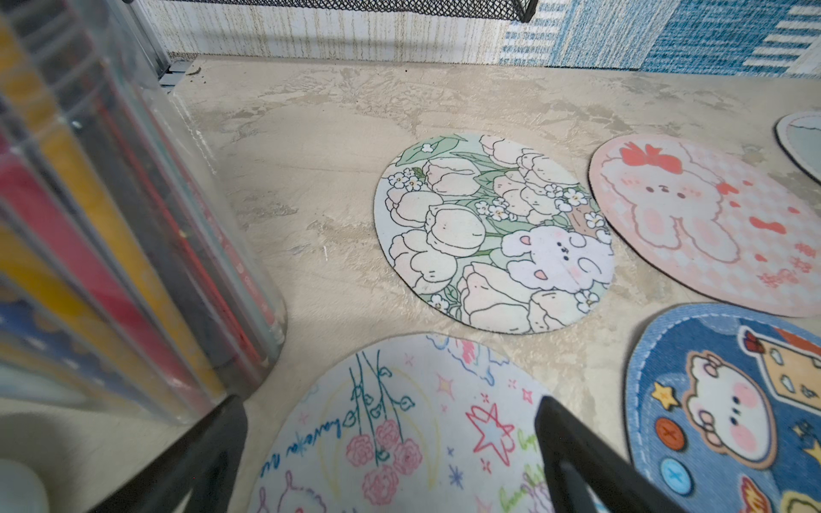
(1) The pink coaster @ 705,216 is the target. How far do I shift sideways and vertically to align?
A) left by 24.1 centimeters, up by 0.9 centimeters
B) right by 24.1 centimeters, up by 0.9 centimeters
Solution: B
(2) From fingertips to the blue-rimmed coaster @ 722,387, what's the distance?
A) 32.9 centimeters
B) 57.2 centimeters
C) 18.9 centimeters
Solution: C
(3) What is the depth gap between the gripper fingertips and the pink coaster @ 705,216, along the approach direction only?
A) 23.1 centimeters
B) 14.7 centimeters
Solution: B
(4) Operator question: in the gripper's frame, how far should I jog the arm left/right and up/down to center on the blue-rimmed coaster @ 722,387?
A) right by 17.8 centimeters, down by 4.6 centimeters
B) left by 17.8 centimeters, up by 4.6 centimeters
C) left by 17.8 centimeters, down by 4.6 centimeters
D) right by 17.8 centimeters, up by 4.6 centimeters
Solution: A
